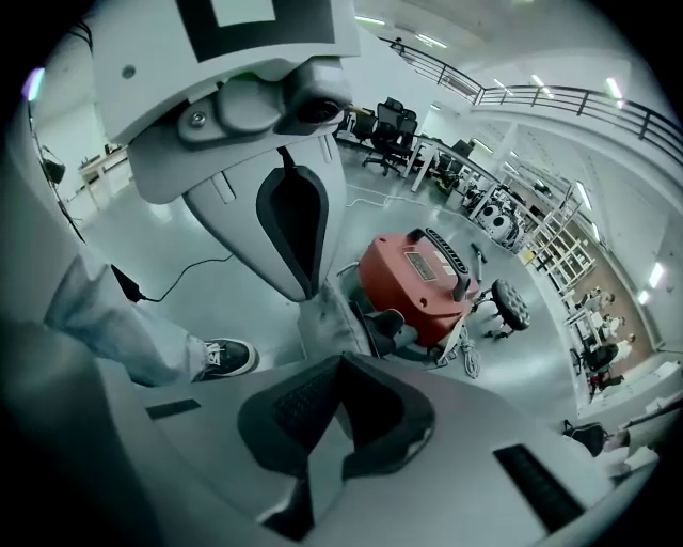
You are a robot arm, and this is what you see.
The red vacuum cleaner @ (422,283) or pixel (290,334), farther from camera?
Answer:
pixel (290,334)
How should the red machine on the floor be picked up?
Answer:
By its black top handle
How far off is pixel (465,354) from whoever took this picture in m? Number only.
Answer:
0.615
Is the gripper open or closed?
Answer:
Open
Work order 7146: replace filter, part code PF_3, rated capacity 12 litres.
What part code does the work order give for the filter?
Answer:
The part code for the filter is PF_3.
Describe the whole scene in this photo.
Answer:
This is a wide fisheye view of a bright indoor workspace with a shiny grey floor, desks, office chairs and a railed upper level. Pale gripper parts with dark pads fill the foreground, and someone in light trousers stands close by. A red machine with a black handle sits on the floor, with more people visible off to the right.
